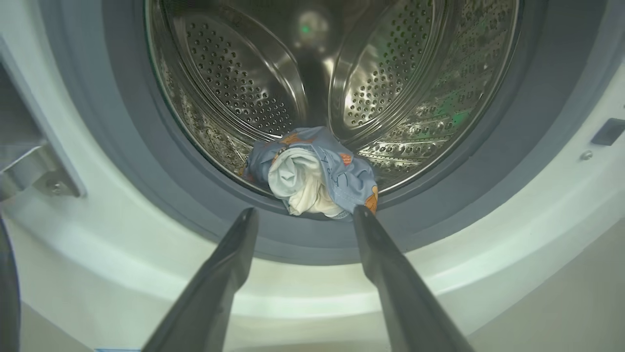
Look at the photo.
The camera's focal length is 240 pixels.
Prompt: please estimate depth for the steel perforated drum at pixel [390, 73]
In inches, please.
Response: 17.6 inches

Prompt: Which is the far one, pixel [424, 270] or pixel [287, 340]?
Response: Pixel [287, 340]

Prompt: What's the range from the camera to pixel [449, 281] in inches?
Response: 10.2 inches

Prompt: What's the distance between the steel perforated drum at pixel [390, 73] and pixel [477, 231] in inches?
Response: 12.9 inches

Prompt: Report the point-to-point distance between pixel [474, 270] and pixel [432, 101]. In inches, please.
Response: 11.0 inches

